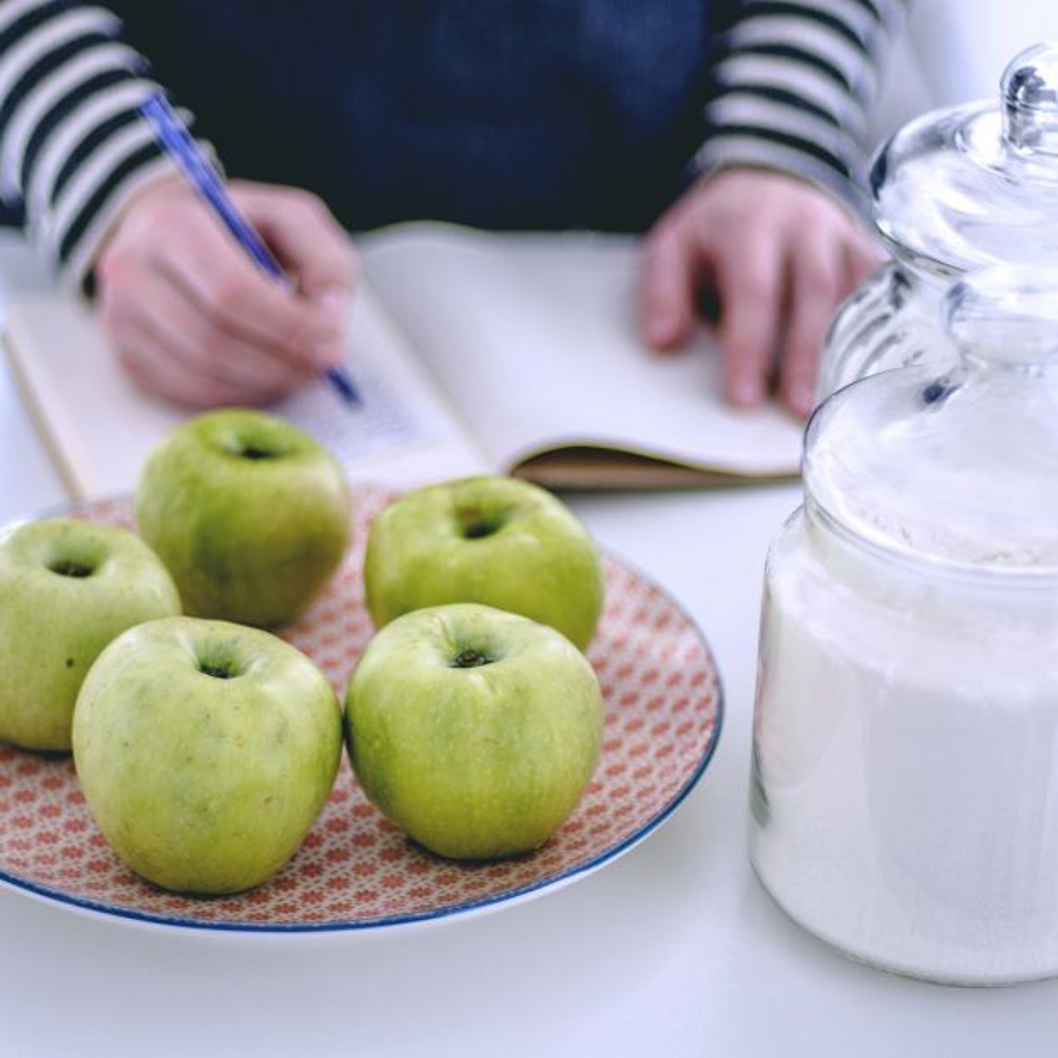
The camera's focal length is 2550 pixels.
the green apple at pixel (207, 750)/the pen at pixel (222, 205) closer to camera: The green apple.
range the spot at pixel (259, 544) to the pen at pixel (222, 205): 22.0 centimeters.
depth at the spot at pixel (225, 368): 94.0 centimeters.
